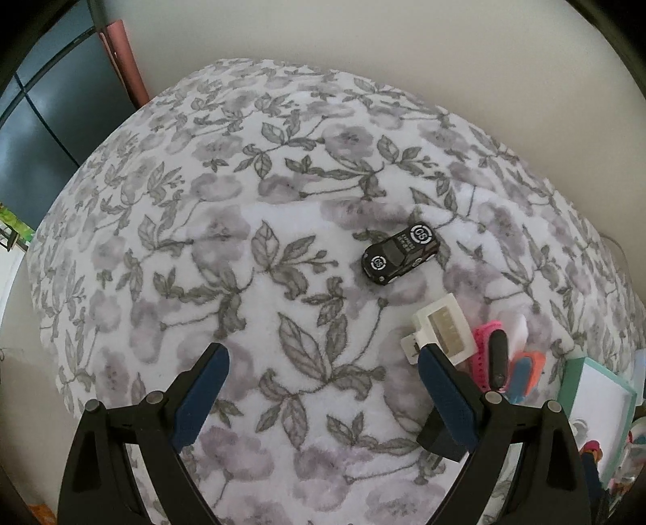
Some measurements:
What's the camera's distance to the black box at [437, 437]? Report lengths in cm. About 13.5 cm
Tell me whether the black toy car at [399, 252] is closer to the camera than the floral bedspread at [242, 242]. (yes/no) Yes
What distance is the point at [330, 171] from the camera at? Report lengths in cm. About 24.8 cm
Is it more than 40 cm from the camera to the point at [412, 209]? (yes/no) No
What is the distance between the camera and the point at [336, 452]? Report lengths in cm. About 15.7 cm
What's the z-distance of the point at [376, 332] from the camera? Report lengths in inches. About 7.5 in
